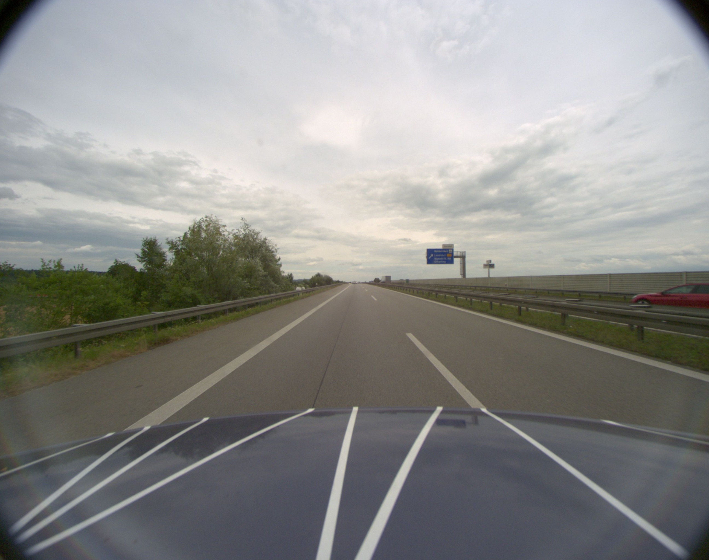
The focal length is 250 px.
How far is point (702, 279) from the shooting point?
604 inches

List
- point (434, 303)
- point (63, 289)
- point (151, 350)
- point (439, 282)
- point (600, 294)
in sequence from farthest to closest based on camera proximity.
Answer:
1. point (439, 282)
2. point (600, 294)
3. point (434, 303)
4. point (63, 289)
5. point (151, 350)

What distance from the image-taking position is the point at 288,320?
417 inches

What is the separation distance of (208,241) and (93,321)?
8.35 meters

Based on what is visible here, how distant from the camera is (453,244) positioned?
55.2 metres

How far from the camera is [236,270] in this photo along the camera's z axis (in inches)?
602

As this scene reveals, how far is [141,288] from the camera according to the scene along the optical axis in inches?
677

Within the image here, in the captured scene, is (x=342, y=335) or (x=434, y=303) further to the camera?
(x=434, y=303)

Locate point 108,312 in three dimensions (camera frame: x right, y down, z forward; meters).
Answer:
(-9.40, 1.11, 9.46)

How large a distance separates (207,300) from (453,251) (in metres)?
51.5

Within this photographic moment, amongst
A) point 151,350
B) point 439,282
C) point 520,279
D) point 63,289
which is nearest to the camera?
point 151,350

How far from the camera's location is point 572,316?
6.61 metres

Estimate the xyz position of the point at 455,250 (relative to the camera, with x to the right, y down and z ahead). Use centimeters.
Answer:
(2170, -705, 5434)

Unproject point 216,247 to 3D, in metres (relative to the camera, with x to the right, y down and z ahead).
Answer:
(-8.40, -2.14, 15.03)

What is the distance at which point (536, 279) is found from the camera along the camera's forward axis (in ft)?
99.8

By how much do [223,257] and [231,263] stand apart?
2.14m

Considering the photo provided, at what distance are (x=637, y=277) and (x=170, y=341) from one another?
1157 inches

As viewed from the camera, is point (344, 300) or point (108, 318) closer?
point (108, 318)

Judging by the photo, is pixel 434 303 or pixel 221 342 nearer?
pixel 221 342

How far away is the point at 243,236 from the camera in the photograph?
716 inches

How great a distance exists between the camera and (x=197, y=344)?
689 cm

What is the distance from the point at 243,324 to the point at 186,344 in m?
3.07

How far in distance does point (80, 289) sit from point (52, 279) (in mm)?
781
